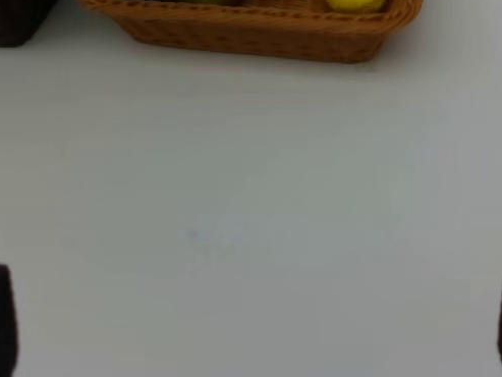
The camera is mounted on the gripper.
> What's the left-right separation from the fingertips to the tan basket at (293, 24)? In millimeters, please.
39 millimeters right, approximately.
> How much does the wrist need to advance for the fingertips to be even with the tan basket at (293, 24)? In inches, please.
Roughly 15.1 inches.
